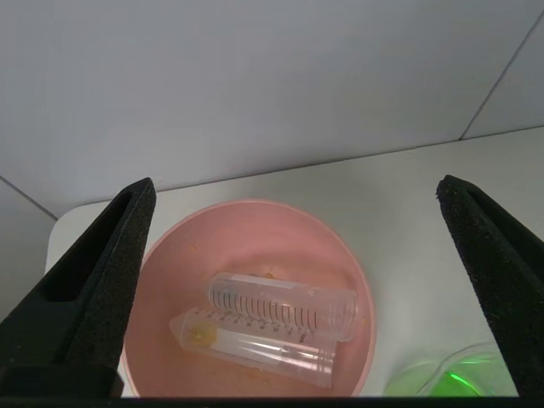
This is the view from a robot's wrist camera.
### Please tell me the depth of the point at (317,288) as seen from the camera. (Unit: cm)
26.9 centimetres

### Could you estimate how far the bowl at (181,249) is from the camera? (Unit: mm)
254 millimetres

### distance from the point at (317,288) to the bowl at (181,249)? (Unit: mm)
102 millimetres

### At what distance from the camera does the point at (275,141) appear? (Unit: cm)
30.7 centimetres

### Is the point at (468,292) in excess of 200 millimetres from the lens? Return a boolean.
true

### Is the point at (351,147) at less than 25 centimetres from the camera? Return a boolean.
false

